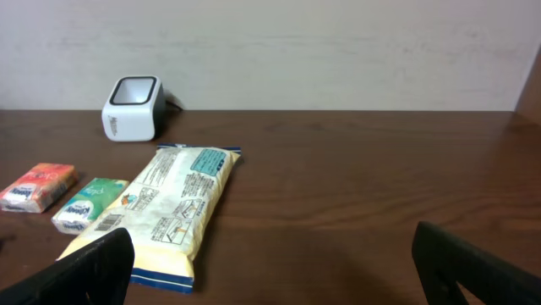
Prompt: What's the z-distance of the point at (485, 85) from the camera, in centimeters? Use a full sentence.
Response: The depth of the point at (485, 85) is 59 cm.

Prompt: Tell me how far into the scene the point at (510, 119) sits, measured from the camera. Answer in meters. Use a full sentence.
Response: The z-distance from the camera to the point at (510, 119) is 0.57 m.

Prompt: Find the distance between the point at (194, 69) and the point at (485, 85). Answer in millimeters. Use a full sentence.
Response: Measured in 3D, the distance from the point at (194, 69) to the point at (485, 85) is 623 mm.

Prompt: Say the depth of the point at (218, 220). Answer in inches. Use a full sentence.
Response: Relative to the camera, the point at (218, 220) sits at a depth of 13 in.

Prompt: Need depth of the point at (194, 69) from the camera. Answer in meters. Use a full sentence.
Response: Relative to the camera, the point at (194, 69) sits at a depth of 0.57 m.

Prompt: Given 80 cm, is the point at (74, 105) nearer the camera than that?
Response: yes

